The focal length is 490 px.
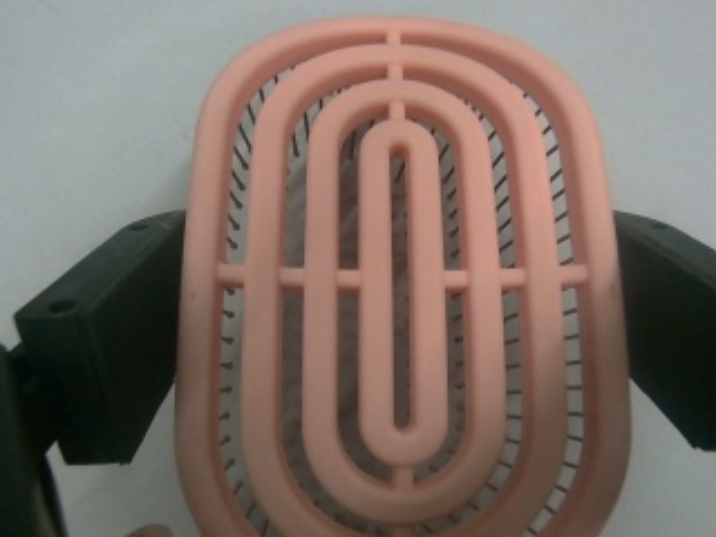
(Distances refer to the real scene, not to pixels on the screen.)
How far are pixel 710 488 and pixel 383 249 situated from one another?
9.9cm

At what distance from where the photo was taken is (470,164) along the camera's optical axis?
84 mm

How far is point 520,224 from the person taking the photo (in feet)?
0.268

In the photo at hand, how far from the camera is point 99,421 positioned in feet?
0.220

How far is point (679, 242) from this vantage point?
7.9cm

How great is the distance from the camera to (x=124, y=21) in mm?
135

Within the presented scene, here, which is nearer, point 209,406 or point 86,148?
point 209,406

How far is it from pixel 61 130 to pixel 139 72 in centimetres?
2.5

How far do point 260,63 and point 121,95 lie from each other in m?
0.061

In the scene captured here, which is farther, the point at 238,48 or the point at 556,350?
the point at 238,48

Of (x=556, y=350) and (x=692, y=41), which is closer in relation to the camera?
(x=556, y=350)

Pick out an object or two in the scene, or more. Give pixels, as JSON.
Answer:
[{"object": "pink brush", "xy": [399, 278]}]

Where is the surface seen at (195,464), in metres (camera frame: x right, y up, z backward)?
(-0.025, -0.030, -0.075)

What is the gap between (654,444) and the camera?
11.2 centimetres

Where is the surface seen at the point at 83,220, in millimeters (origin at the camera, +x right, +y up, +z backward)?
(-68, 12, -122)

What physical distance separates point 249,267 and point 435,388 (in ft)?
0.113

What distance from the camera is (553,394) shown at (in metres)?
0.075

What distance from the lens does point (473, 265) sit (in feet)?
0.260
